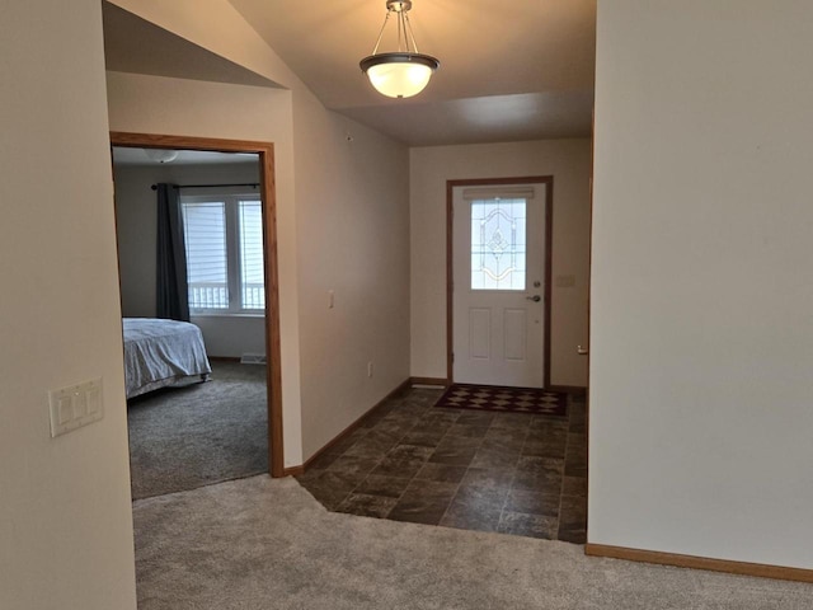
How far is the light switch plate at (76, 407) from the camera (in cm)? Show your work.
Edge pixels: (48, 416), (103, 399)
True span ≈ 14.2 cm
Apparent span = √((103 - 48)² + (416 - 399)²) = 58 px
Focal length ≈ 610 px
Distance from the camera = focal length × true span / apparent span = 610 × 14.2 / 58 = 149.3 cm
